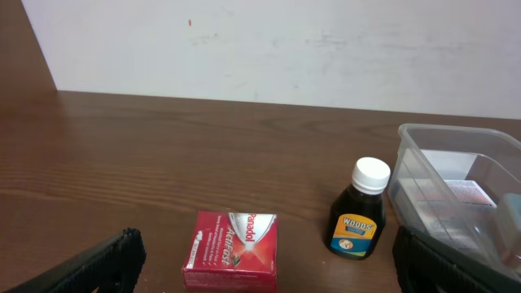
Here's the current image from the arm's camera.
If the gripper is at the image centre, which way, left or right, must it move in the image to reach the container seen at 461,218?
=> Right
Would it be wrong to say the bottle seen at 356,215 is in the left half of the picture?
=> Yes
If this photo were rotated 180 degrees, would the bottle seen at 356,215 end up right of centre?
=> No
Are both of these false from the camera's view: 'the white cap seen at 371,172 is left of the gripper' and 'the gripper is right of the white cap seen at 371,172'?
=> Yes
